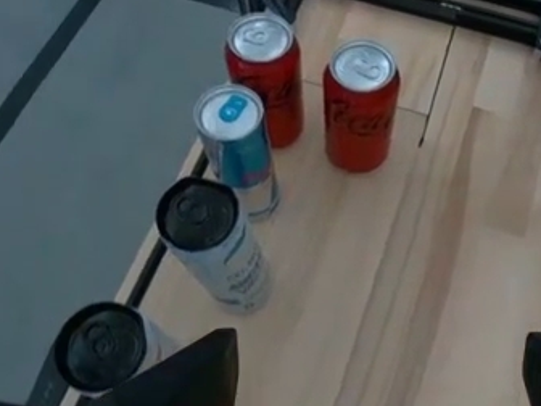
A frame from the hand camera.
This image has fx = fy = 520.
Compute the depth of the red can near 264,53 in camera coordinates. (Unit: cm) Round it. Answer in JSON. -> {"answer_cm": 43}
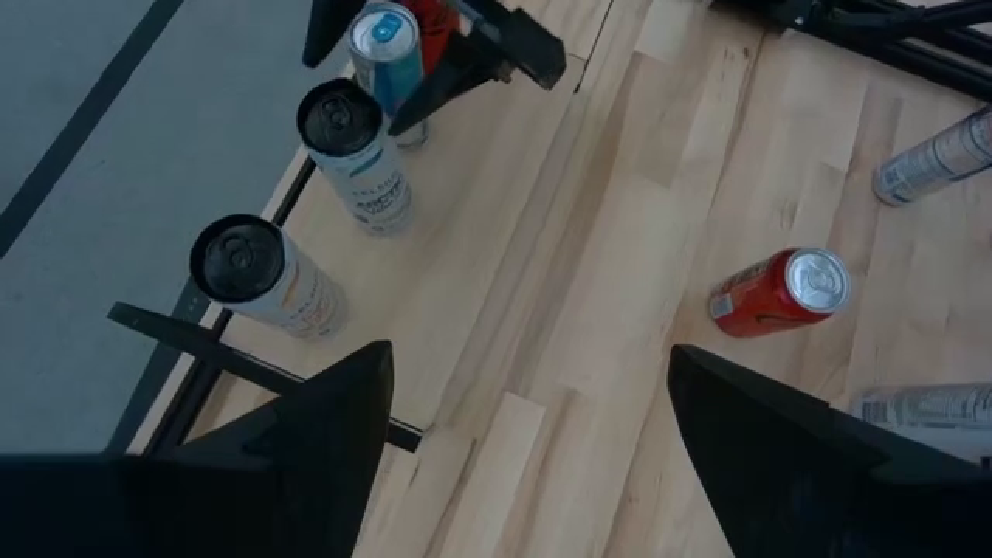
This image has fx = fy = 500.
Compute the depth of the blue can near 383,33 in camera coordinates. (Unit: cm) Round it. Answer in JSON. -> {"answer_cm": 36}
